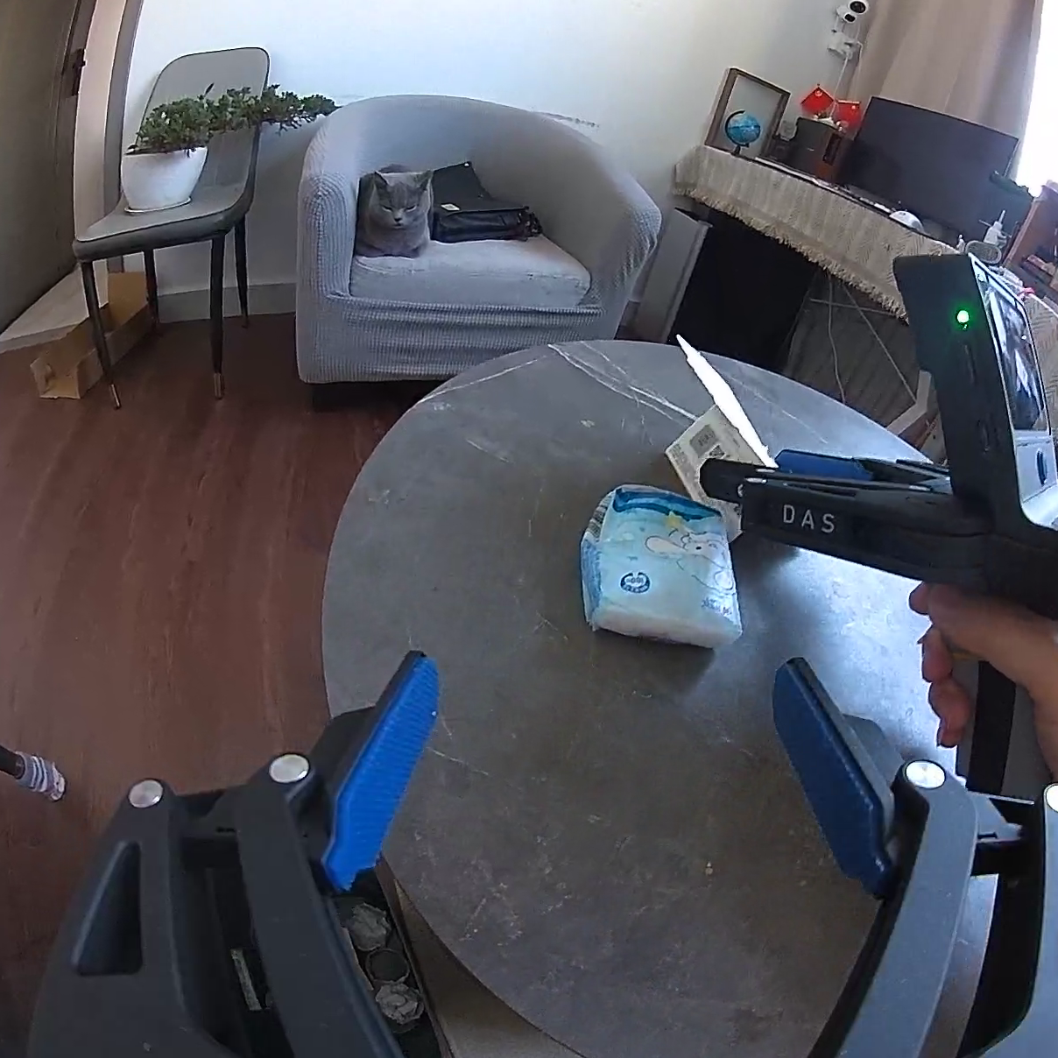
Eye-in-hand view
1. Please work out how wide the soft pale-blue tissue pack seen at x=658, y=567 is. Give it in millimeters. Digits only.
61
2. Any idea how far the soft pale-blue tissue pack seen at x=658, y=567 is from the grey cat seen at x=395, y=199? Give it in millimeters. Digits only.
866
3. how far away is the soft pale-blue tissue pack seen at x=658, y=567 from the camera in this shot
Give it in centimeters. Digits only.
20.1
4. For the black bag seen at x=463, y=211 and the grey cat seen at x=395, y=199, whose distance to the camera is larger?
black bag
